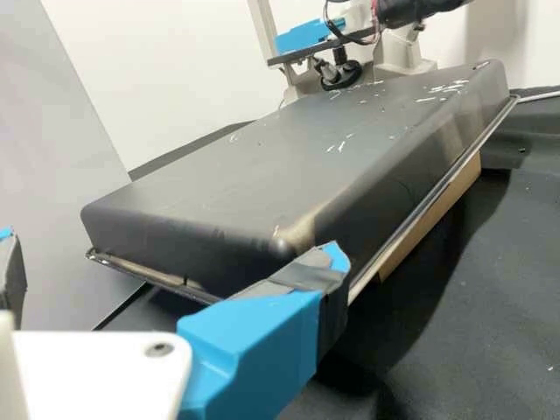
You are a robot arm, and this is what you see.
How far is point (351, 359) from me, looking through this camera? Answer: 10.1 in
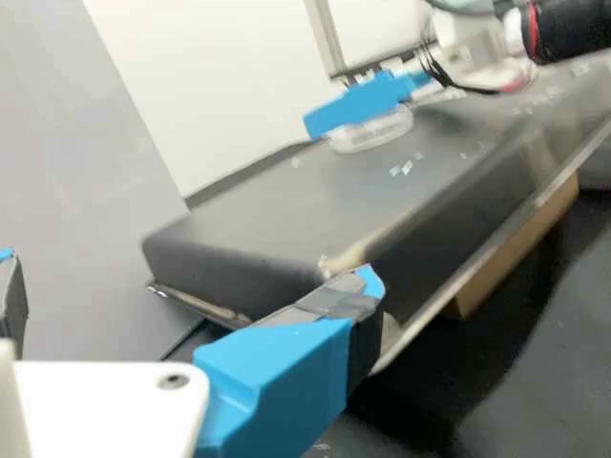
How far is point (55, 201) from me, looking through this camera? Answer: 13.9 in
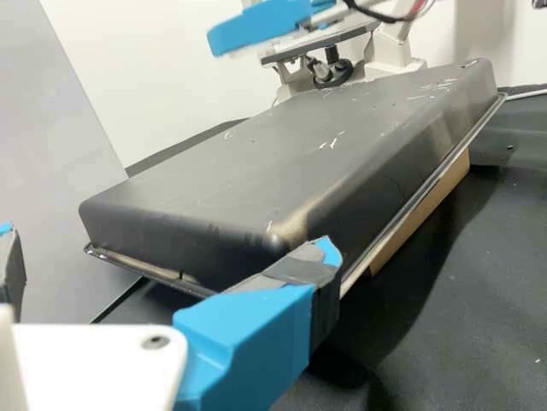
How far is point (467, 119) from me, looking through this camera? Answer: 13.6 in
